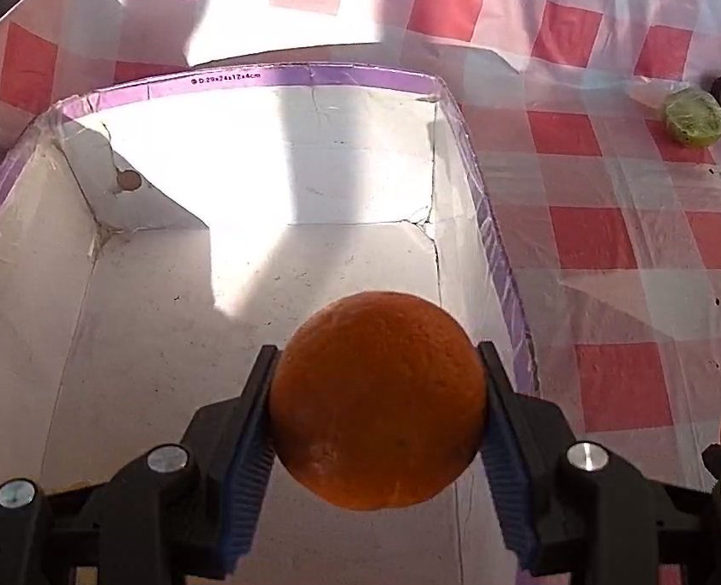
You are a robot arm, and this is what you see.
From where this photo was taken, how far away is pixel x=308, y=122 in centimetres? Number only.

29.2

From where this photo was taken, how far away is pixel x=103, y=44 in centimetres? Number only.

33.7

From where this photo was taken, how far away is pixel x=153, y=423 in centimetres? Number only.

28.2

